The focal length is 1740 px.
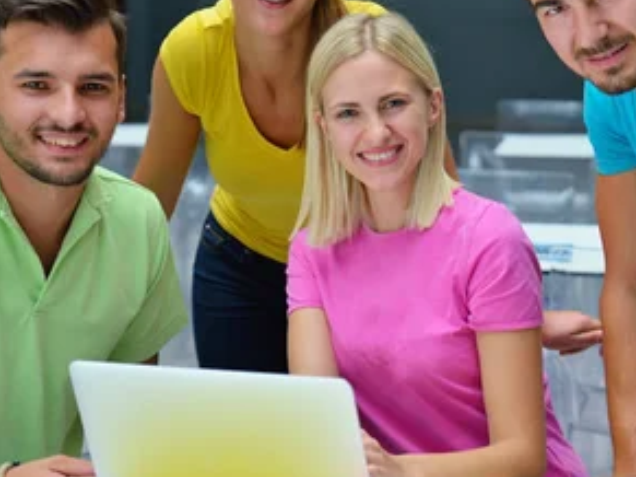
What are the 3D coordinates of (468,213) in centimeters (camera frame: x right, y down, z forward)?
(21, -4, 244)

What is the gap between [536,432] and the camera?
2.34m

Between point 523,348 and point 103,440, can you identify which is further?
point 523,348

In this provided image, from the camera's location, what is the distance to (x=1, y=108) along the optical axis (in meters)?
2.29

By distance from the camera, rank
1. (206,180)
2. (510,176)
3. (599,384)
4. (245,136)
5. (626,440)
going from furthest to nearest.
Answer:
(206,180)
(510,176)
(599,384)
(245,136)
(626,440)

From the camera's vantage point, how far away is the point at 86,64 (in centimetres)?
229

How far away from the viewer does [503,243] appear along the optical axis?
7.86 ft

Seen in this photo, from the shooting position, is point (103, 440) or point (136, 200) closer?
point (103, 440)

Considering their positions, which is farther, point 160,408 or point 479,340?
point 479,340

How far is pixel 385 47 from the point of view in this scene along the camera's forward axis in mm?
2472

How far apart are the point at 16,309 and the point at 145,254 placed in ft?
0.75

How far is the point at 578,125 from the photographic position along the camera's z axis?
7.65 m

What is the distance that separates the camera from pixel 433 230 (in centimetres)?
242

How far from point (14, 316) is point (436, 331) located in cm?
56

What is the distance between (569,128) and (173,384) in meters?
6.05

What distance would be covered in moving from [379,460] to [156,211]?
0.59 metres

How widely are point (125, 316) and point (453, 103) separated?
11654mm

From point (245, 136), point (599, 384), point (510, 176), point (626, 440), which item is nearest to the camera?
point (626, 440)

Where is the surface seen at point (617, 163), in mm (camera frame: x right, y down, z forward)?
(376, -95, 2168)

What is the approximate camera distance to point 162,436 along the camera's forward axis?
179 centimetres

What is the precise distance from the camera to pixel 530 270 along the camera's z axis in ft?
7.94

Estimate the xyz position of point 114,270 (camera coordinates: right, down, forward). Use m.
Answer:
(-0.27, 0.04, 2.35)

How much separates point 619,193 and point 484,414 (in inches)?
16.2
